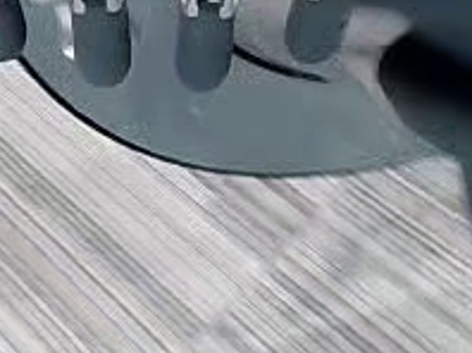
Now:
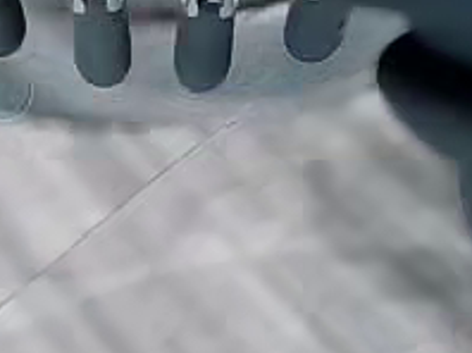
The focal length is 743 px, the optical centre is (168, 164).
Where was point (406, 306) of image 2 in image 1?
out of view
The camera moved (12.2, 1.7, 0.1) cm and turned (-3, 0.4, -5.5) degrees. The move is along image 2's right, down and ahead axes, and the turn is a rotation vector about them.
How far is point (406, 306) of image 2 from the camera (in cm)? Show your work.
In image 1: out of view, so can't triangulate
Estimated depth ≈ 56.9 cm
